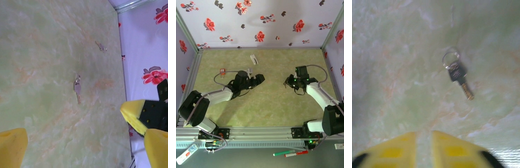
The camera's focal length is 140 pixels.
**Question:** If the gripper were to line up with the small key at (458, 75), would it shift left or right?
**Answer:** right

**Question:** After a 8 inches push forward along its pointing axis, is the end effector still shy of the small key at (458, 75)? Write 1 for yes and 0 for no.
**Answer:** 0

